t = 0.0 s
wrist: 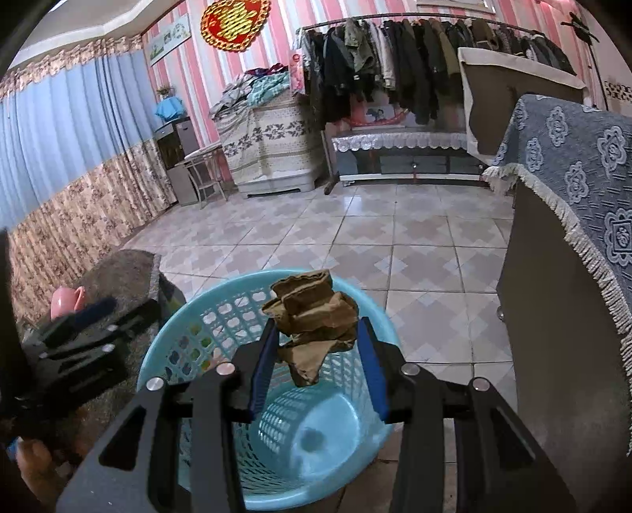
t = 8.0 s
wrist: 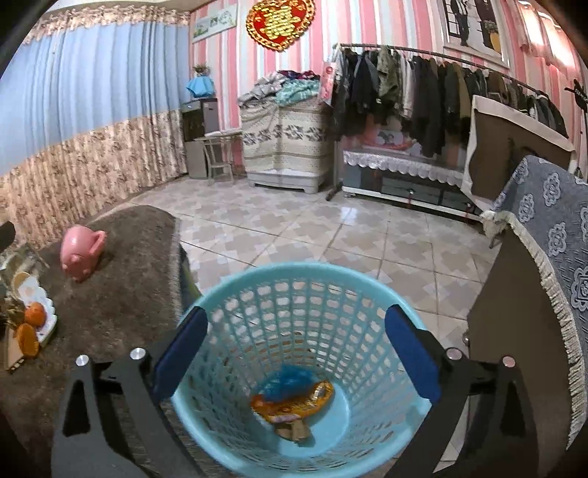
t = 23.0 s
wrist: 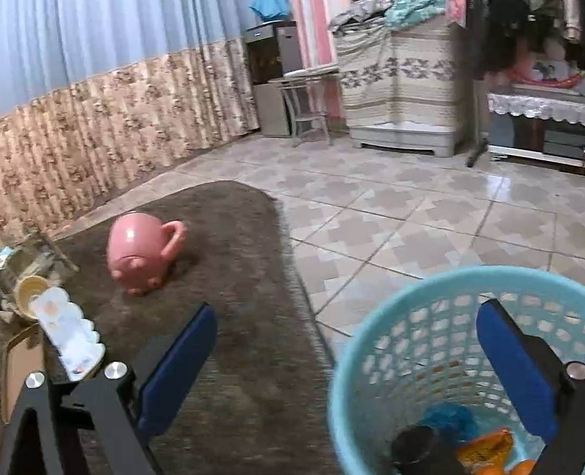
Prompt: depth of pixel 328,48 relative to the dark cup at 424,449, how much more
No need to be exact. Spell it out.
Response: Two hundred fourteen centimetres.

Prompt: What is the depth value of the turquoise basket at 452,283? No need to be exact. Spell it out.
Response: Twenty-seven centimetres.

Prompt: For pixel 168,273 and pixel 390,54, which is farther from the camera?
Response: Pixel 390,54.

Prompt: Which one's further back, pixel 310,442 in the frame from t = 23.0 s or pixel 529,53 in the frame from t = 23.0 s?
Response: Pixel 529,53 in the frame from t = 23.0 s.

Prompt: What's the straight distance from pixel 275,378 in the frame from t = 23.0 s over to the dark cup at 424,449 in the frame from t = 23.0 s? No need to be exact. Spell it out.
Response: Eighteen centimetres.

